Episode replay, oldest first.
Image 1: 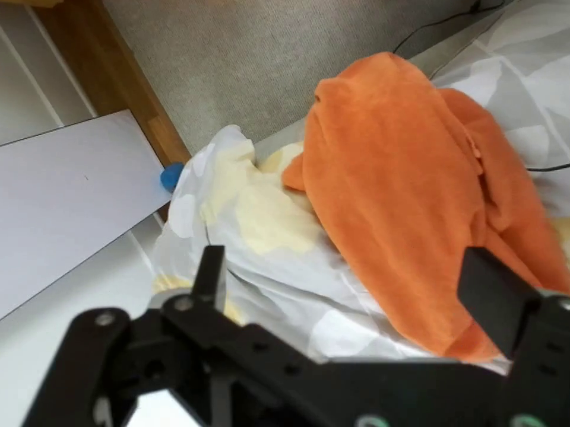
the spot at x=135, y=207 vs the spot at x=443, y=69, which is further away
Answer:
spot at x=135, y=207
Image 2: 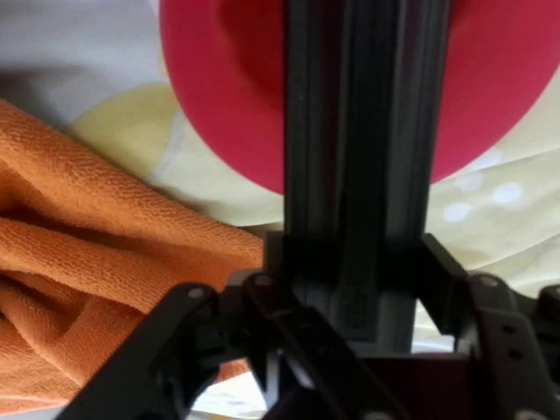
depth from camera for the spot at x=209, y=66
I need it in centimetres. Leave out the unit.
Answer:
15.6
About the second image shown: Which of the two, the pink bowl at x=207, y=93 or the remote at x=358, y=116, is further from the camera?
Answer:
pink bowl
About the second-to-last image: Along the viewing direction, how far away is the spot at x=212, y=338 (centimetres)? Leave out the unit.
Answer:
9.5
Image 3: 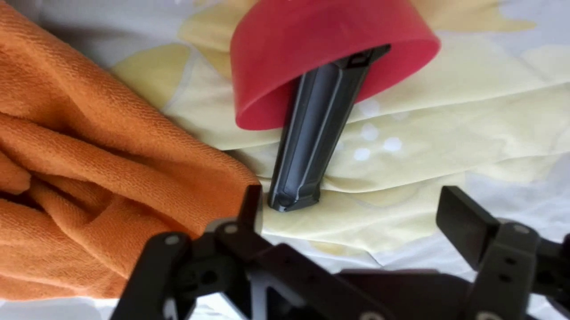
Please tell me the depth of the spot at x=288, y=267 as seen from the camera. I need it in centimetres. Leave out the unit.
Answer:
8.8
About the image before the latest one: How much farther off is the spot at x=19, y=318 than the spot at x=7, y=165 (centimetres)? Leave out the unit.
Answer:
4.1
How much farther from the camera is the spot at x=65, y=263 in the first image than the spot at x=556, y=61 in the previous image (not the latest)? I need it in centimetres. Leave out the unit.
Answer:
90.7
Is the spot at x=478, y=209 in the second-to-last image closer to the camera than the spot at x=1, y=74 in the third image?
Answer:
No
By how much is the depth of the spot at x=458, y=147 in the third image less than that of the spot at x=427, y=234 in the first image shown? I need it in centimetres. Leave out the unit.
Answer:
30.5
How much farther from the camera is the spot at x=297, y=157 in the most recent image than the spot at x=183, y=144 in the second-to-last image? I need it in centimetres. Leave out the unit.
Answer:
4.7
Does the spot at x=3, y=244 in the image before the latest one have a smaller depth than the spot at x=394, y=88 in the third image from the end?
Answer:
Yes
